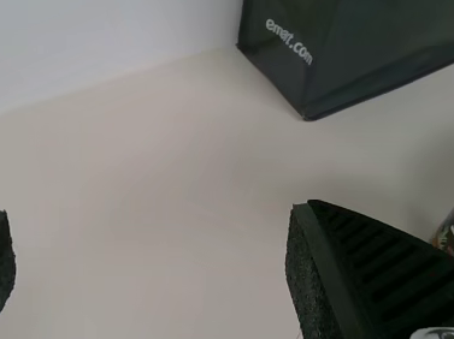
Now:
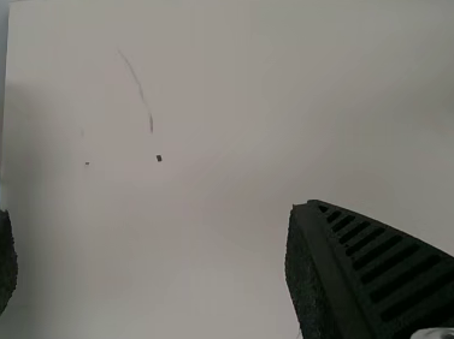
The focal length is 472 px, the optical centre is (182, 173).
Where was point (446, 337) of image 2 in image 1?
on the gripper
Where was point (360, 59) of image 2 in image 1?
[160, 193]
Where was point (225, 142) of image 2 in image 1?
[20, 338]
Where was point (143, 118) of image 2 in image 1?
out of view
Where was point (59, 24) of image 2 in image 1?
out of view
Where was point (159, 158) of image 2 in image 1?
out of view
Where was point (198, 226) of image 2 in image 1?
out of view
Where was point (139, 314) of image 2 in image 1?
out of view
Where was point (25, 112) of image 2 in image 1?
out of view
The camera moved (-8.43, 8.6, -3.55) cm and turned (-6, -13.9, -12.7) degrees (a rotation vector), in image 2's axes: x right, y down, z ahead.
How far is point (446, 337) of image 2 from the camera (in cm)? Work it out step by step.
In image 1: it moves with the camera, so can't triangulate
Estimated depth: about 6.9 cm
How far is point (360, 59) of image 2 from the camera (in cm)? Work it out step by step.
In image 1: (160, 193)
Lens distortion: small
Without the rotation = (160, 193) rotated by (6, 13.9, 12.7) degrees = (277, 151)
Shift in y = 151 - 59 = 92 px
Pixels from centre = 151 - 173 = -22 px
Depth = (focal length * move down - pixels from centre * move ahead) / shift = (472 * 8.6 - (-22) * (-3.55)) / 92 = (4059.2 - 78.1) / 92 = 3981.1 / 92 = 43.3 cm
